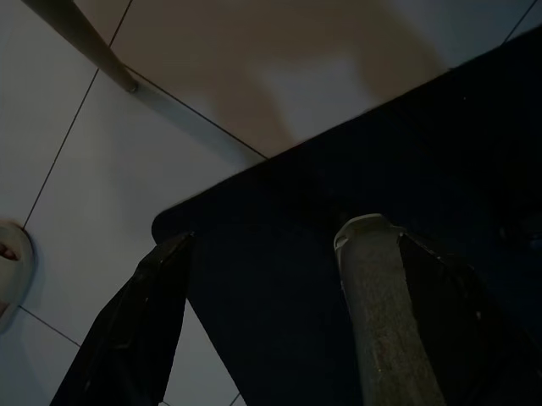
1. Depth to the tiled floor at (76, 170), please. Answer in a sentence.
The camera is 563 millimeters from the tiled floor at (76, 170).
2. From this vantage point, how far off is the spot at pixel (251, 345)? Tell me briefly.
596 millimeters from the camera.
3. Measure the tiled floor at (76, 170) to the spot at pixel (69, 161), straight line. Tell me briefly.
Around 18 millimeters.
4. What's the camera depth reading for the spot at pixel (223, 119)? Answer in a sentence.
I'd estimate 541 millimeters.
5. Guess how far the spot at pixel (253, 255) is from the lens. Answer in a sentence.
It's roughly 575 millimeters from the lens.
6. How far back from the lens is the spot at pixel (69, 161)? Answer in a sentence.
It's about 561 millimeters away.
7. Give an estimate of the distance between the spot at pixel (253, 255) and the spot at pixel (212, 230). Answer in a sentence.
It comes to 83 millimeters.
